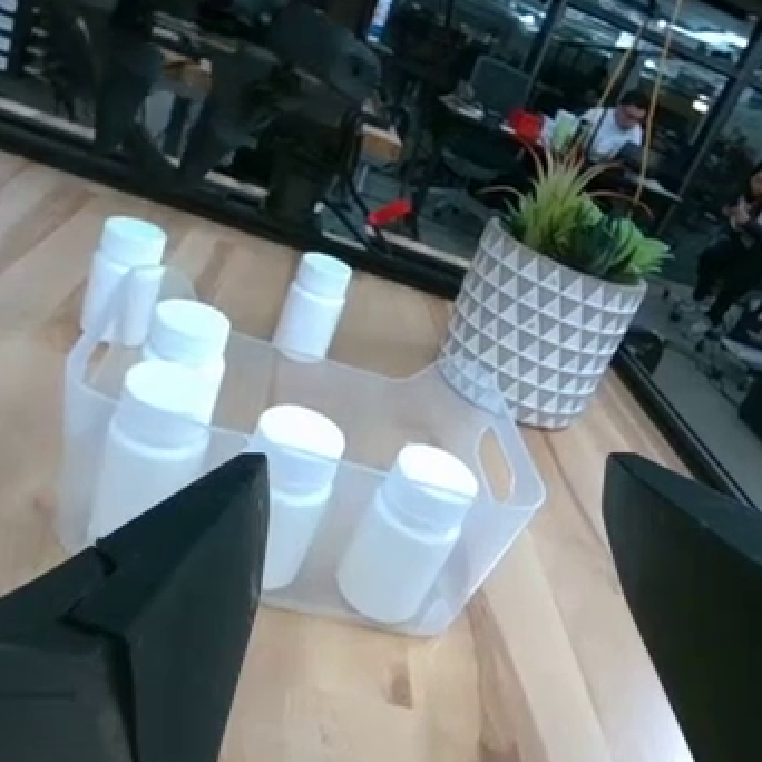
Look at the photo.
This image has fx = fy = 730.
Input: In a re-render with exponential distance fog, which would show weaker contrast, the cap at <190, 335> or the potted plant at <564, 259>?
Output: the potted plant
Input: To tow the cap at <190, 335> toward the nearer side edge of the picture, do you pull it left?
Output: yes
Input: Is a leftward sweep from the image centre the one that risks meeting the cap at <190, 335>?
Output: yes
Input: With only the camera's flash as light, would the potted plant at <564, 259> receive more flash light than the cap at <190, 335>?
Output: no
